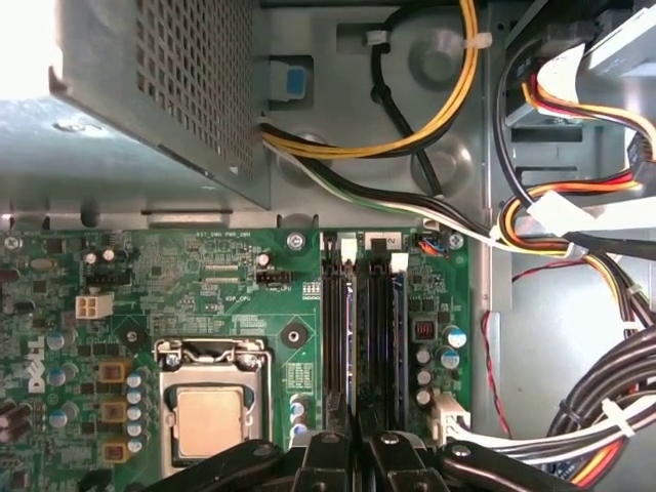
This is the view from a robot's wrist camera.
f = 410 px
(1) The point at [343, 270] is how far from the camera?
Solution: About 170mm
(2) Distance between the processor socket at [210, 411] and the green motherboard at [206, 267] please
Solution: About 65mm
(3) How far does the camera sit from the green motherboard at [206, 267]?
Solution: About 187mm
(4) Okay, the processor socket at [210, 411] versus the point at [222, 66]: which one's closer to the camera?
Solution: The point at [222, 66]
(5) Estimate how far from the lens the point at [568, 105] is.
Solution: About 124mm
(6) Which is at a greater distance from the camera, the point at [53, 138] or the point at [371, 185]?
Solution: The point at [371, 185]
